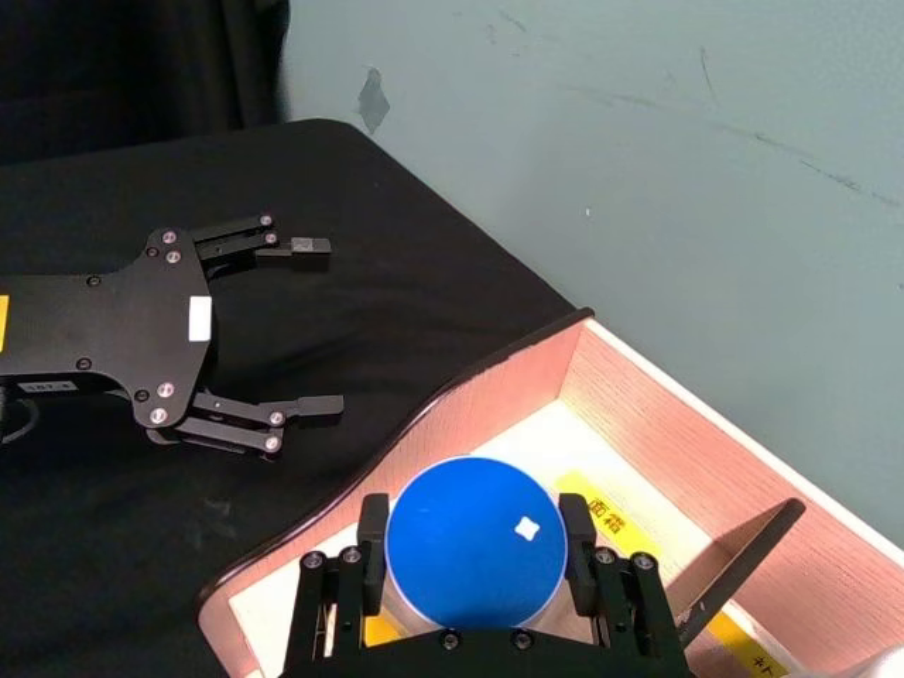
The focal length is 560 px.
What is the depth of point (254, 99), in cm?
79.8
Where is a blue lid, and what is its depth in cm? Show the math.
Position in the image: (475, 544)
Edge pixels: (386, 542), (567, 542)
Apparent size = 567 - 386 = 181 px
Real size: about 4.5 cm
Distance from the camera = focal length * real size / apparent size = 560 * 4.5 / 181 = 13.9 cm
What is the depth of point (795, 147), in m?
0.303
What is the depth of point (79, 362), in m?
0.206
